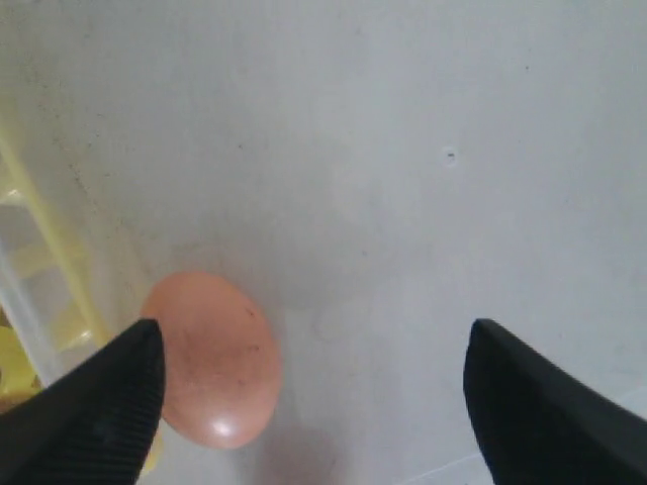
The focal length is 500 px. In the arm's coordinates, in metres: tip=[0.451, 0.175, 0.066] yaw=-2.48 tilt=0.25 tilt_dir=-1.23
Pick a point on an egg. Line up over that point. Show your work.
Egg: pixel (218, 364)
Spot straight below the gripper: (303, 289)
Error right in the picture: about -0.026 m
Error up in the picture: about -0.010 m
Picture right, in the arm's axes = (cos(yaw), sin(yaw)) = (cos(-2.48), sin(-2.48)) = (-0.789, -0.614)
Picture up, in the arm's axes = (-sin(yaw), cos(yaw)) = (0.614, -0.789)
Move = error right * picture right + error up * picture up = -0.026 * (-0.789, -0.614) + (-0.010) * (0.614, -0.789) = (0.014, 0.024) m
Goal = tip + move = (0.451, 0.175) + (0.014, 0.024) = (0.465, 0.199) m
Distance to move = sqrt(0.014^2 + 0.024^2) = 0.028 m
Lined up already (within 0.02 m)? 0.028 >= 0.02, so no
